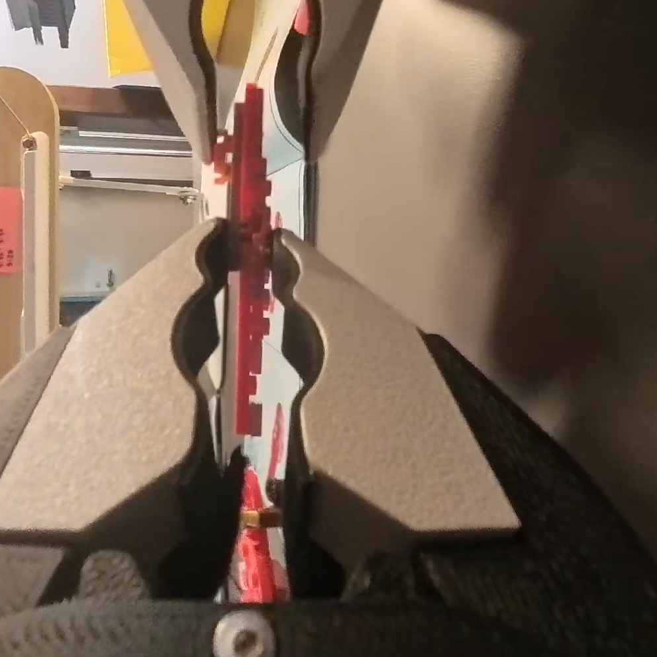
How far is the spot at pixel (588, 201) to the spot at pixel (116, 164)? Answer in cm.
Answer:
454.6
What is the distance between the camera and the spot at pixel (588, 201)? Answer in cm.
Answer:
10.6
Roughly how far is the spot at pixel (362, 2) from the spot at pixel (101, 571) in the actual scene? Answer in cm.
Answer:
12.5
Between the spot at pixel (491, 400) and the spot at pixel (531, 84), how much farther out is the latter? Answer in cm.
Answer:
2.9
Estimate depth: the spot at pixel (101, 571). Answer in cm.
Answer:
5.9
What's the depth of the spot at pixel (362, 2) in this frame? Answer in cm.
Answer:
12.1
